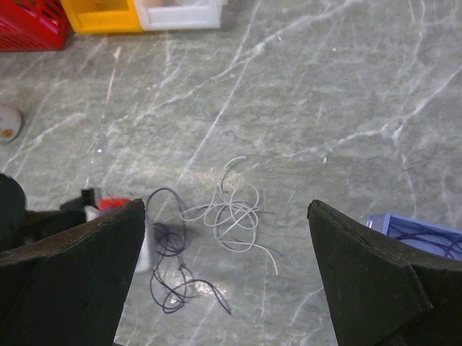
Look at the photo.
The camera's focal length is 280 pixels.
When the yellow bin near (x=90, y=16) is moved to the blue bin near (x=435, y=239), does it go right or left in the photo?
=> right
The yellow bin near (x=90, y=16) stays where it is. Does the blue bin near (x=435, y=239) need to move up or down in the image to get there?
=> up
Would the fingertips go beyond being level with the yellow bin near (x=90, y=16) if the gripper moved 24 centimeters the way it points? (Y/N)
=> N
